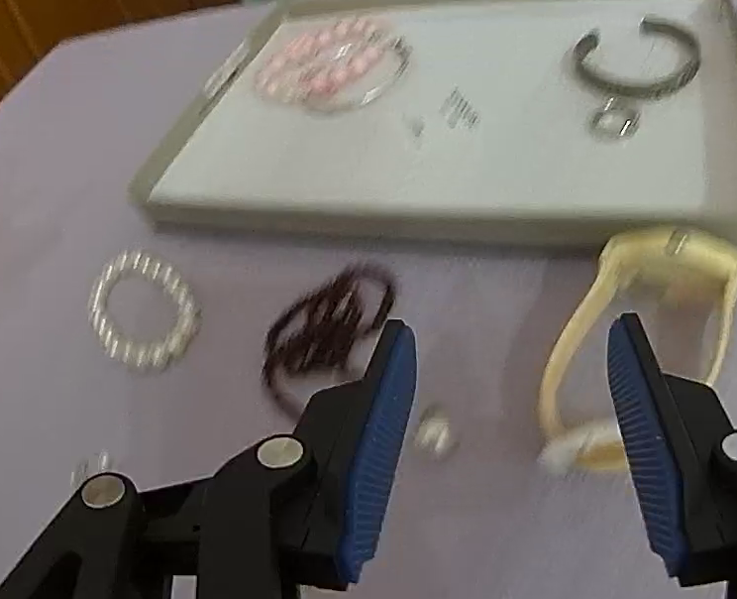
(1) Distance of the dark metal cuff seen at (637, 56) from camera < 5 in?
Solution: nope
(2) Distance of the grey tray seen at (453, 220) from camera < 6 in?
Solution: nope
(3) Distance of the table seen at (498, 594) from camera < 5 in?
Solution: nope
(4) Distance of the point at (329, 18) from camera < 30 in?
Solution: yep
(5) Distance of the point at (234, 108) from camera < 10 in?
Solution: nope
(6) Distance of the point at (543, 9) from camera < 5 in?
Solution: nope
